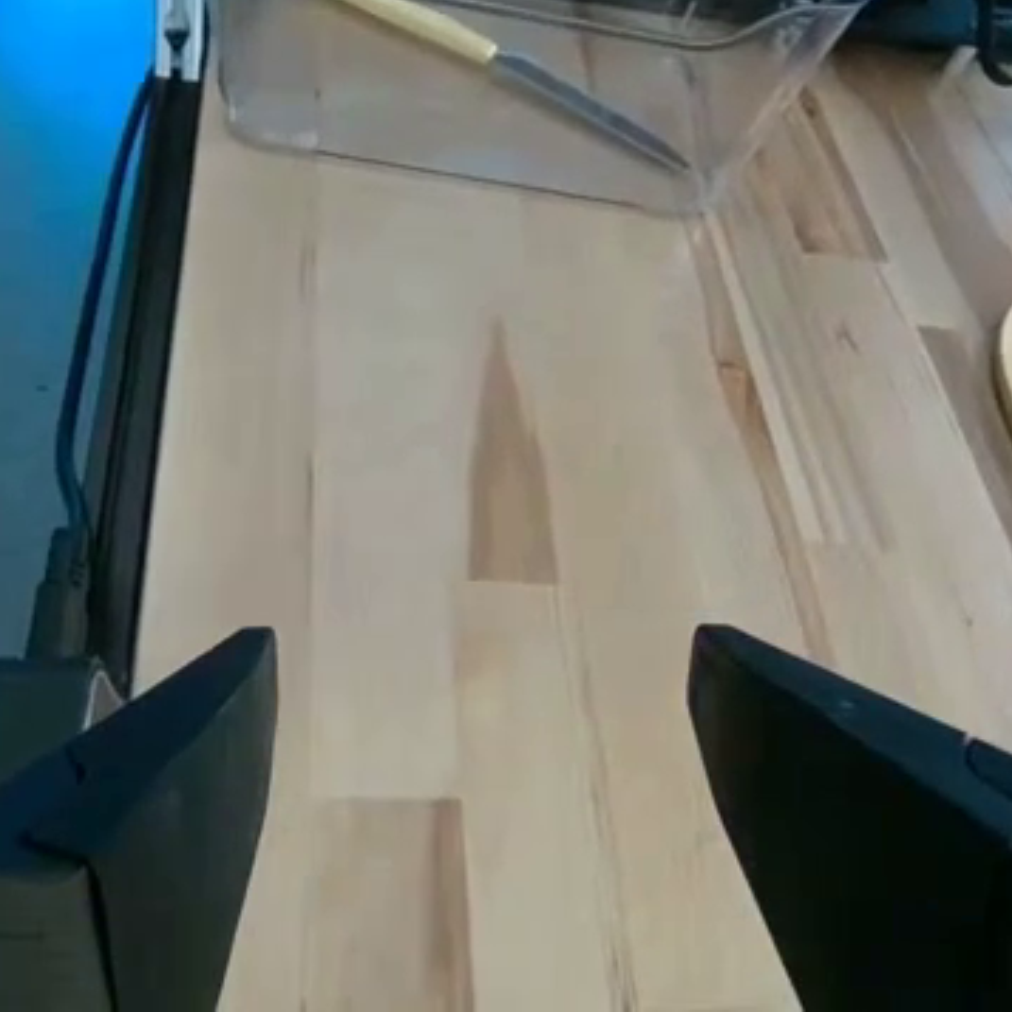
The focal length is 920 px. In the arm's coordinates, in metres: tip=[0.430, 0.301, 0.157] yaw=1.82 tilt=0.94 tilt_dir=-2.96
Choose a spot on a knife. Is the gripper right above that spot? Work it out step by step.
Knife: at (616, 131)
Going straight down, the gripper lands at: (392, 900)
Gap right in the picture ≈ 0.102 m
Gap up in the picture ≈ 0.340 m
Picture right, in the arm's axes = (cos(yaw), sin(yaw)) = (cos(1.82), sin(1.82)) = (-0.247, 0.969)
Picture up, in the arm's axes = (-sin(yaw), cos(yaw)) = (-0.969, -0.247)
Move = gap right × picture right + gap up × picture up = 0.102 × (-0.247, 0.969) + 0.340 × (-0.969, -0.247) = (-0.355, 0.015) m
Target = tip + move = (0.430, 0.301) + (-0.355, 0.015) = (0.075, 0.316) m
Distance to move = √((-0.355)² + 0.015²) = 0.355 m
Lined up (within 0.02 m)? 0.355 ≥ 0.02, so no
